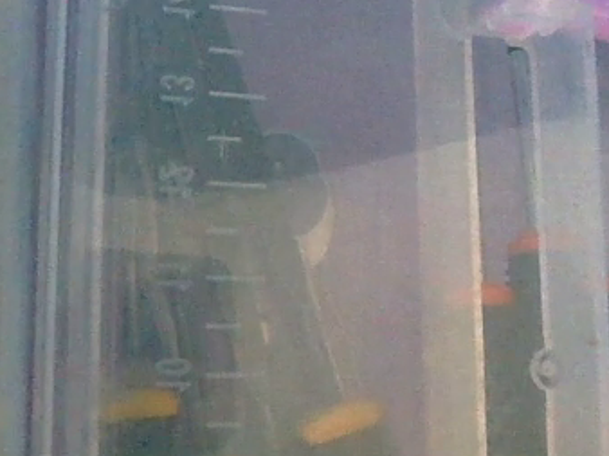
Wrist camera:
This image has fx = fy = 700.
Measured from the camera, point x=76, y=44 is 8 centimetres away.
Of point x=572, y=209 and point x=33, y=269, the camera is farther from point x=572, y=209.
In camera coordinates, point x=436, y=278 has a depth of 9 centimetres.
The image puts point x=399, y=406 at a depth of 8 centimetres.
